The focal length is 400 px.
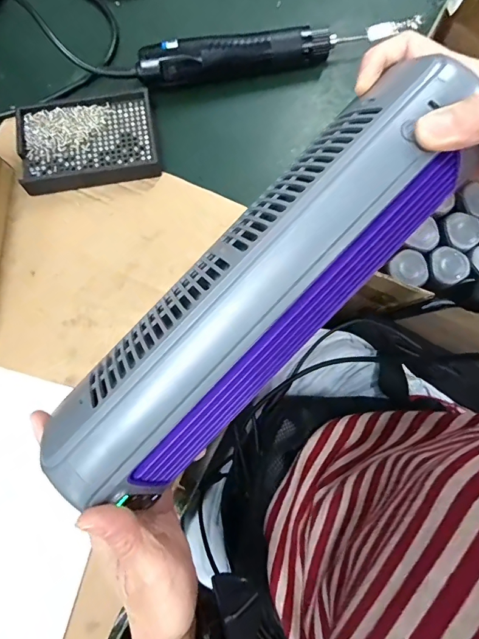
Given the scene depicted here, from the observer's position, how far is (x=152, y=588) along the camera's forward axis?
21.6 cm

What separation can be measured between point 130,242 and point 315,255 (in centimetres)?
23.2

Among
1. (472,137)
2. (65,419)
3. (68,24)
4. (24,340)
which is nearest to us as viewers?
(472,137)

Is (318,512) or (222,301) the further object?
(318,512)

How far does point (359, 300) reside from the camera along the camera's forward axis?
2.248 feet

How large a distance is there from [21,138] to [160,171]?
0.462 feet

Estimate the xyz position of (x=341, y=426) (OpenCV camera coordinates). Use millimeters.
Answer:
(106, 112, 432)

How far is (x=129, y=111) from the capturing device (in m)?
0.394

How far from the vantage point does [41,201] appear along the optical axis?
1.288ft

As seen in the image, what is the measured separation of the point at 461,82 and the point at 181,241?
0.827 ft

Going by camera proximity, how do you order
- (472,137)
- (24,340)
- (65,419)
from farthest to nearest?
1. (24,340)
2. (65,419)
3. (472,137)

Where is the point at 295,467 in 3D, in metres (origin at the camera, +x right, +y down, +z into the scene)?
(0.058, 0.155, 0.430)

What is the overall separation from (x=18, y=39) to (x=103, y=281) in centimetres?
30.3

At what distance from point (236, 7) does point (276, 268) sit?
0.390 metres

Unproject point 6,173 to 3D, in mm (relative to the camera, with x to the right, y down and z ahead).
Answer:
(-232, -145, 381)

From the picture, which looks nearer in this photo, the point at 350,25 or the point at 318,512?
the point at 318,512

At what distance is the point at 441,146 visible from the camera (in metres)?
0.197

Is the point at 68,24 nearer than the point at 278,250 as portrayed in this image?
No

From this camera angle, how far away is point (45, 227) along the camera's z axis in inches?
15.28

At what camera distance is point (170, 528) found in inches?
10.59

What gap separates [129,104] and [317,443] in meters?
0.402

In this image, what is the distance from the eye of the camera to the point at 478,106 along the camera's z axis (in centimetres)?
18.8

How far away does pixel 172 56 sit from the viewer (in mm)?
383
